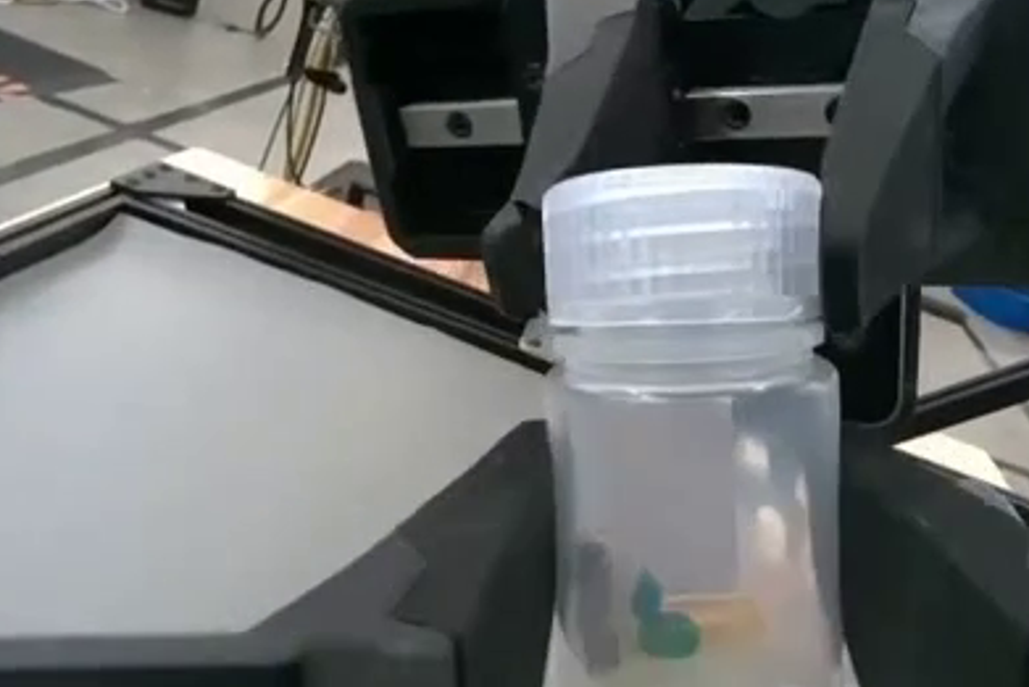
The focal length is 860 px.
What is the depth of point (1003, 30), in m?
0.124
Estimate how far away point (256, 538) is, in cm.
38.6
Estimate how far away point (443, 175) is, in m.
0.191
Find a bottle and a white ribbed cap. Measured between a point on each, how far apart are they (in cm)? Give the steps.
Bottle: pixel (690, 382), depth ≈ 8.8 cm
White ribbed cap: pixel (685, 240), depth ≈ 8.5 cm
Difference in the image plane ≈ 1.4 cm
Depth difference = 8.8 − 8.5 = 0.3 cm
Straight-line distance = √(difference in the image plane² + depth difference²) = √(1.4² + 0.3²) = 1.4 cm
